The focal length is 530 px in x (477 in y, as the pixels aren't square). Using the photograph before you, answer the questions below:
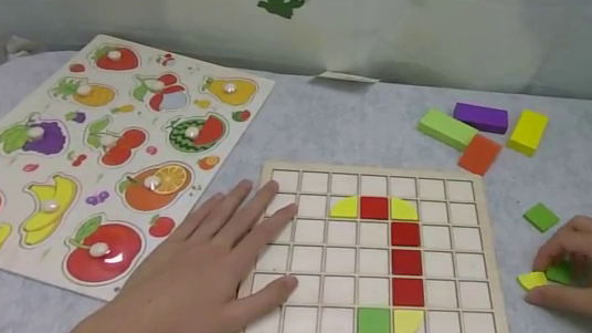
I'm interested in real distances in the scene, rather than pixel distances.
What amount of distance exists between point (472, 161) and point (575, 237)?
5.77 inches

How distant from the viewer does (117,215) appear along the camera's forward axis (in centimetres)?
50.5

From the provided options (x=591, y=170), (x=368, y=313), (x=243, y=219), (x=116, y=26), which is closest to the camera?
(x=368, y=313)

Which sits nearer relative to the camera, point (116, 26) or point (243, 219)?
point (243, 219)

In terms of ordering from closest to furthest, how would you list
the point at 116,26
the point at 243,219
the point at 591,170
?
1. the point at 243,219
2. the point at 591,170
3. the point at 116,26

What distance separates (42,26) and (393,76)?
0.42 metres

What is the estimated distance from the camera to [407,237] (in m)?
0.49

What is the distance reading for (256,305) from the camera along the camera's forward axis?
1.428 ft

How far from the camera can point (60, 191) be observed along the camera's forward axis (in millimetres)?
522

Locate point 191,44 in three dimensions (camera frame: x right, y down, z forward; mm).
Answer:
(-130, -170, 675)

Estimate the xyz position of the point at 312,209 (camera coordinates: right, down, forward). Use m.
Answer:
(0.016, 0.044, 0.509)

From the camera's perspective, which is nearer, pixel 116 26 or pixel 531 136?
pixel 531 136

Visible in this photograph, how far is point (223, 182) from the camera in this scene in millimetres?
529

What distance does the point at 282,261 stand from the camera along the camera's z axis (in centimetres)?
47.9

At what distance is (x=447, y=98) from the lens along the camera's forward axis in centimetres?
60.3

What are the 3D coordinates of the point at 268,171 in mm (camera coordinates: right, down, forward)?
(-26, 5, 535)

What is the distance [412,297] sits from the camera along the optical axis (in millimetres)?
450

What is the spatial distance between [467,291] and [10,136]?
0.46 metres

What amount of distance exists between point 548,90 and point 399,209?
0.30 meters

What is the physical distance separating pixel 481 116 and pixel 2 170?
1.570ft

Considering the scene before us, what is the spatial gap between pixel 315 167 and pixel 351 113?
9.4 centimetres

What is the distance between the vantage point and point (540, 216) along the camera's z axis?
0.50 meters

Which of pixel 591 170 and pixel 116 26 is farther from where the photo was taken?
pixel 116 26
